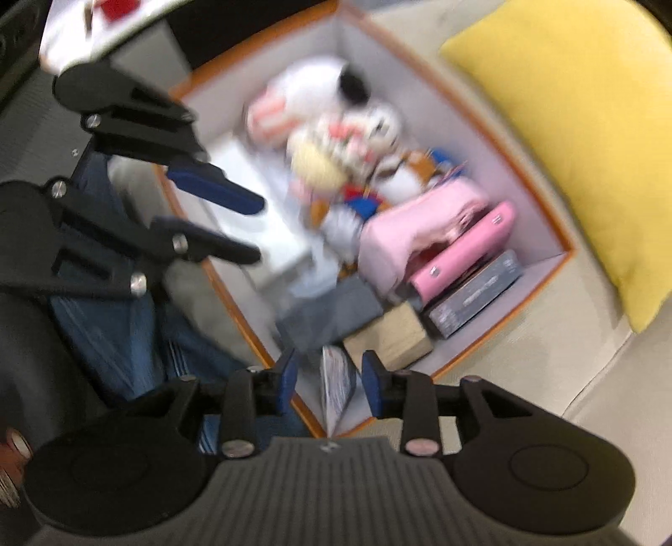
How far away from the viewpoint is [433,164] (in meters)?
0.22

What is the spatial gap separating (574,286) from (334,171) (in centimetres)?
26.5

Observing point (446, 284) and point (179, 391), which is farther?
point (446, 284)

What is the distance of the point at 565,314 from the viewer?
261 mm

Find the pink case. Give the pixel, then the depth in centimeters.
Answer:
(465, 252), 19.8 centimeters

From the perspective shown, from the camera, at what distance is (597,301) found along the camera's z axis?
0.834ft

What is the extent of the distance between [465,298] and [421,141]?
0.14 meters

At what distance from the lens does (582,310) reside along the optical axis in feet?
0.84

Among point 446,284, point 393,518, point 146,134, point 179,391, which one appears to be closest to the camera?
point 393,518

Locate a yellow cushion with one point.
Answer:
[567,125]

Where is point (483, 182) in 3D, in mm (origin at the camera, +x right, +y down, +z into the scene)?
(107, -81, 208)

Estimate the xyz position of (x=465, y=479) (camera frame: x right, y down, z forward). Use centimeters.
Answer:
(2.3, 3.5, 4.6)

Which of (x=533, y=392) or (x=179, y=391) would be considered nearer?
(x=179, y=391)

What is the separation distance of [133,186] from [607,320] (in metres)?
0.56

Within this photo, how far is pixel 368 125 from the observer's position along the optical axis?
21.9 cm

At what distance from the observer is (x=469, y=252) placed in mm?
198

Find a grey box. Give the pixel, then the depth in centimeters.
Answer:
(474, 294), 20.0 centimeters

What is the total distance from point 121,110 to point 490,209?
243mm

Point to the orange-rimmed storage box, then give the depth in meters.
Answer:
(538, 202), 0.178 meters

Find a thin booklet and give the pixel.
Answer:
[336, 388]

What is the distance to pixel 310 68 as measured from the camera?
0.23 meters

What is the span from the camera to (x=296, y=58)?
22.8cm
